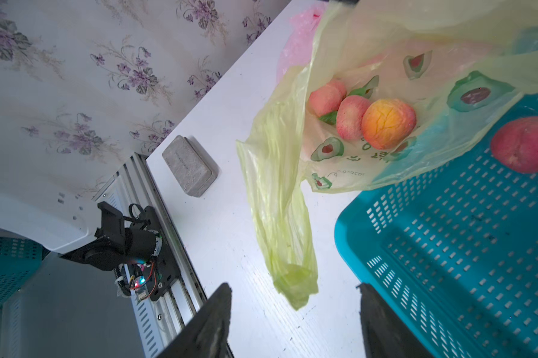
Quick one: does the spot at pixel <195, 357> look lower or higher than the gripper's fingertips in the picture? Lower
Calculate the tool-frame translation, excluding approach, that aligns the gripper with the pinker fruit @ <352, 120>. Right: 8.4 centimeters, up: 2.9 centimeters
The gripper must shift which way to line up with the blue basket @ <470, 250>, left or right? Right
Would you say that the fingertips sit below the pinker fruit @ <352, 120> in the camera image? Yes
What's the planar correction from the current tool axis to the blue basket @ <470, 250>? Right: 22.2 centimeters, down: 9.9 centimeters
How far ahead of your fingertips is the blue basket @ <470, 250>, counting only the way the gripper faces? Approx. 12.9 centimeters
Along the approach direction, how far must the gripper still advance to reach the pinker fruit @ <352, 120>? Approx. 23.3 centimeters
